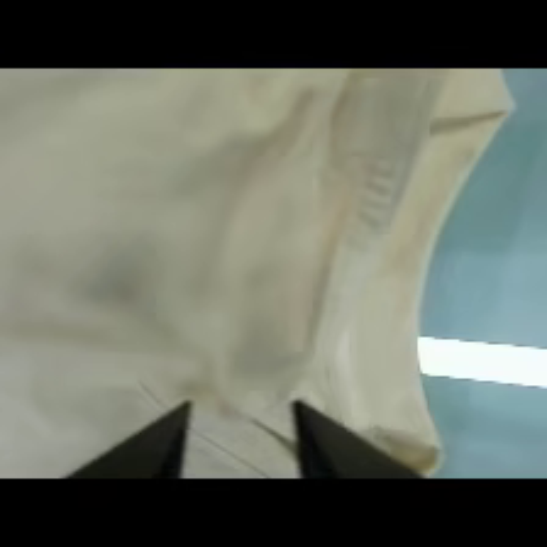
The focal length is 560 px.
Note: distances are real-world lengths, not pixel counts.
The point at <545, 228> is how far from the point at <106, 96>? Approximately 13 centimetres.
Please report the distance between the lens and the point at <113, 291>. Approximately 21 centimetres.
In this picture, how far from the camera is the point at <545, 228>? Approximately 16 centimetres.
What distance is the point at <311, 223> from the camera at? Approximately 18 centimetres.
